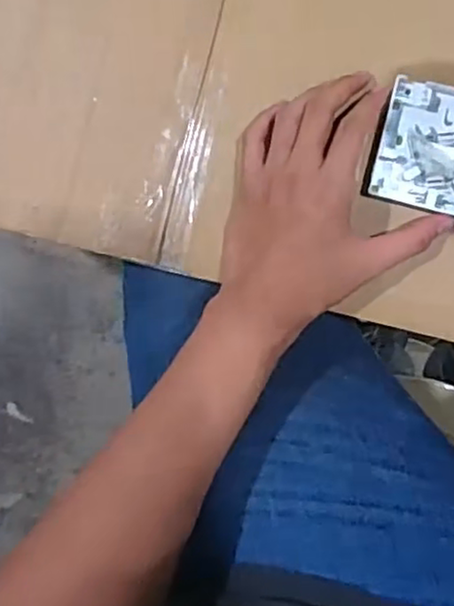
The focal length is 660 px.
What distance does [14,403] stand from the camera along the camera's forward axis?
1.33m

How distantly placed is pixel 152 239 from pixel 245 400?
140mm

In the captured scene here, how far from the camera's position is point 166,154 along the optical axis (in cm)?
48.1

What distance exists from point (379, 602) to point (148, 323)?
249 millimetres

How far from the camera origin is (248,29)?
0.46m

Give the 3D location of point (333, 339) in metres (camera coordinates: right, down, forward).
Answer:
(0.078, 0.024, 0.488)

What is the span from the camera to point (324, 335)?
48.7 centimetres

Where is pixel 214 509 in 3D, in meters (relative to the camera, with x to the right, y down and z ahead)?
(-0.006, 0.124, 0.452)

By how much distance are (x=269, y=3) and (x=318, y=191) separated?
0.16m

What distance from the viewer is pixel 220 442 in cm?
41.3

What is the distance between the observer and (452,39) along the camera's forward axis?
17.32 inches

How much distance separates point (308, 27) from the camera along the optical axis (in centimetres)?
45.5

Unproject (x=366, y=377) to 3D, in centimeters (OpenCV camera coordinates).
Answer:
(10.0, 5.0, 48.1)

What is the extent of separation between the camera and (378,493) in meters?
0.43

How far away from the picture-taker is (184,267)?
0.48m

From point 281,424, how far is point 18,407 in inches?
38.31
